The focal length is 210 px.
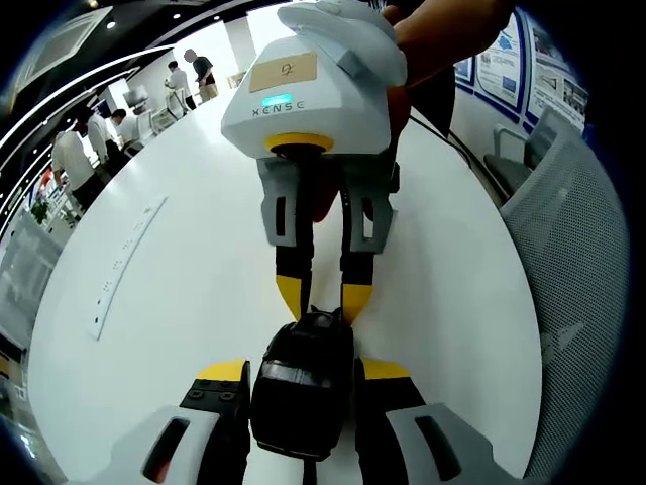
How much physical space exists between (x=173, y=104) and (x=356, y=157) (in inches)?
141.19

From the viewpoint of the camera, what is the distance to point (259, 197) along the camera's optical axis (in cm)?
28.6

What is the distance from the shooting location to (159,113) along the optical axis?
207.2 centimetres

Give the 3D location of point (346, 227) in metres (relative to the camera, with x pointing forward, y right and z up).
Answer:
(0.141, 0.025, 0.019)

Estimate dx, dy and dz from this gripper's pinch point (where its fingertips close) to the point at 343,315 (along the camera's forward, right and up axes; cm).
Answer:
(4.1, 2.2, 1.3)

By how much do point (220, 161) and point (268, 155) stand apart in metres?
0.361

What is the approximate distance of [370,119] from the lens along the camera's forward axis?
0.066 meters

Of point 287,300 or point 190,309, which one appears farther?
point 190,309

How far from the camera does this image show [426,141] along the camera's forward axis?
1.124 feet

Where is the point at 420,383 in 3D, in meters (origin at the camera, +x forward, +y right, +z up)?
(0.133, 0.089, -0.102)

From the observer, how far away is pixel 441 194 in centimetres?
24.8

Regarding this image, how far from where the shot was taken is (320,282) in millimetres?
198

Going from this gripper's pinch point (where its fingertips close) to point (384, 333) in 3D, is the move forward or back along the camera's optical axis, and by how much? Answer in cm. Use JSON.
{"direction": "forward", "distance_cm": 4.7}

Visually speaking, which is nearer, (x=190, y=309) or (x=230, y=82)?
(x=190, y=309)

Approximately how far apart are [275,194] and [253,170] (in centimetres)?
22.6

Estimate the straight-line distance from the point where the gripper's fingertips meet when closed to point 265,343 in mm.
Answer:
72

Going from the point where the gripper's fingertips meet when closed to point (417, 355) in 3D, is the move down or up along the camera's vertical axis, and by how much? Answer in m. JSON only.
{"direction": "down", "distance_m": 0.023}

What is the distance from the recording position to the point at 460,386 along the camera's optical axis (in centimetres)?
12.1

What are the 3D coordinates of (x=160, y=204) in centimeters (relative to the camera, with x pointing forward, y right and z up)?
(33.6, -28.9, 10.0)

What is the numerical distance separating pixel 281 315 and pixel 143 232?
306 millimetres

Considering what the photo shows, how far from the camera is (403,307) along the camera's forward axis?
0.172 metres

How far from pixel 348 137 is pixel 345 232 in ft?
0.243

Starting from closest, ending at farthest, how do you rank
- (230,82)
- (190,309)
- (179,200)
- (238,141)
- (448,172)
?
(238,141), (190,309), (448,172), (179,200), (230,82)

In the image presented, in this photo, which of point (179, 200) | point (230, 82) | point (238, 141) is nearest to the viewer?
point (238, 141)

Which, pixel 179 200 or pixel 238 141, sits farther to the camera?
pixel 179 200

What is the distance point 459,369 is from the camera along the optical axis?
130 millimetres

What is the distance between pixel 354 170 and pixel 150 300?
26.8 cm
